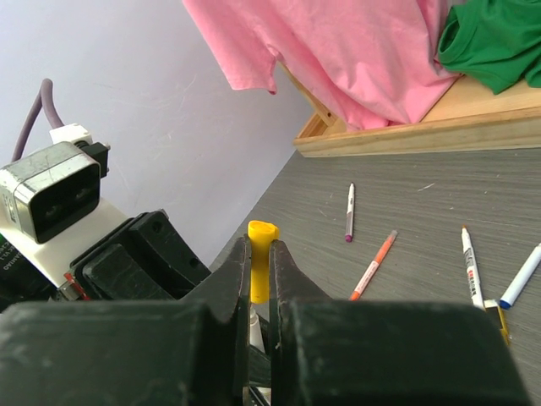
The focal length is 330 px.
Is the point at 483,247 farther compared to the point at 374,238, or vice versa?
the point at 374,238

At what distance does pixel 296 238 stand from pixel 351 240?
131mm

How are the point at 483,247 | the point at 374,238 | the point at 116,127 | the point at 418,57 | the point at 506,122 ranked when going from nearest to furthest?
1. the point at 483,247
2. the point at 506,122
3. the point at 374,238
4. the point at 418,57
5. the point at 116,127

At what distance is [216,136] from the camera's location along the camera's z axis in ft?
2.668

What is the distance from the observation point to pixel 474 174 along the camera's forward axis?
17.23 inches

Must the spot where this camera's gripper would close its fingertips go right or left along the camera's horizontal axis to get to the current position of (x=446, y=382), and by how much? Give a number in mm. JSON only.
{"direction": "right", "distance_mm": 18}

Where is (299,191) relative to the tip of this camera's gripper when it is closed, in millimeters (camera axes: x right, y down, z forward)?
(75, -51, 576)

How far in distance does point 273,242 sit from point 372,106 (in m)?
0.508

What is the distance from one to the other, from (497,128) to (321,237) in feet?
0.973

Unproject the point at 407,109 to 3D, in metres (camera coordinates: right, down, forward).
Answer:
(0.246, -0.170, 0.576)

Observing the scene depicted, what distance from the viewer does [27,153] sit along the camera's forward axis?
2.105ft

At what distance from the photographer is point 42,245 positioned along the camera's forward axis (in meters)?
0.178

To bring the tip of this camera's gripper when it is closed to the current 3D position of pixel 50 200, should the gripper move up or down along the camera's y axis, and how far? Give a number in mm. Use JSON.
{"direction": "up", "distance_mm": 21}

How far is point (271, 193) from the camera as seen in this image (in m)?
0.811

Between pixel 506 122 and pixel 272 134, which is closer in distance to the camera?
pixel 506 122

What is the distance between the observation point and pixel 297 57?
1.783 ft

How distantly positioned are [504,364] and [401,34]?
2.039 ft

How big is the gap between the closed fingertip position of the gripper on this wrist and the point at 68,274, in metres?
0.109

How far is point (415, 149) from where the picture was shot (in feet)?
1.758

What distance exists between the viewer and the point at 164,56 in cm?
73.3

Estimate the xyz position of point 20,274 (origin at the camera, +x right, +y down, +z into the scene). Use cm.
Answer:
(-16.1, 4.4, 21.5)

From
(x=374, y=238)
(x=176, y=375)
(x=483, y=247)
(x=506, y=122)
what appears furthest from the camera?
(x=374, y=238)

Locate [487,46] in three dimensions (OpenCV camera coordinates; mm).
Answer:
(331, -239, 491)

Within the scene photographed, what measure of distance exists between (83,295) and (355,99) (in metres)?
0.526

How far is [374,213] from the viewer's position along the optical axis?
524 millimetres

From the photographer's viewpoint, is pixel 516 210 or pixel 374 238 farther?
pixel 374 238

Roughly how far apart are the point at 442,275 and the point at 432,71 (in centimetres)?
36.5
